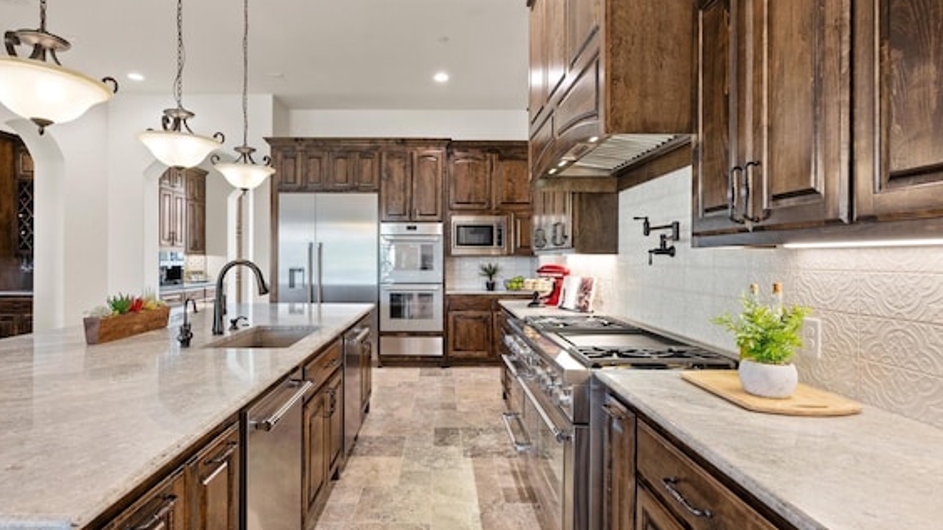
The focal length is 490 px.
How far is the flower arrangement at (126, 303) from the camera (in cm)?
240.2
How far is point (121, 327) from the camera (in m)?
2.294
